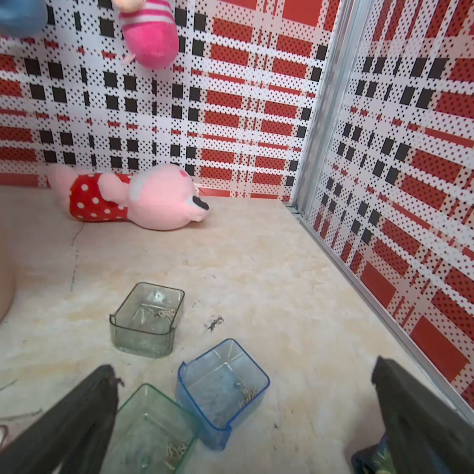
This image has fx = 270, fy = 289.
Operator: Please estimate how far the grey tray at [147, 320] lies ahead of the gripper tips along its pointing axis. Reply in plain English.
Robot: I'd say 142 mm.
Operator: Gripper-to-blue tray at [222, 386] alignment offset, please. Reply in plain English.
Robot: The offset is 19 mm to the left and 123 mm down.
Operator: How much does the wrist need to advance for the fingertips to be even with the blue tray at [222, 386]? Reply in plain English.
Robot: 86 mm along the approach axis.
Operator: Depth of the green tray at [153, 430] from the viewer? Reply in plain English.
Robot: About 192 mm.
Operator: teleop check: sideways distance from claw to the grey tray at [147, 320]? Reply in plain English.
Robot: From here, 100 mm to the left.
Operator: Determine the left-right offset of the green tray at [153, 430] from the fingertips. Reply in plain English.
Robot: For the green tray at [153, 430]: 66 mm to the left.
Operator: As viewed from the wrist camera, by how much is the green tray at [153, 430] above or below the gripper's line? Reply in plain English.
Robot: That's 117 mm down, gripper frame.
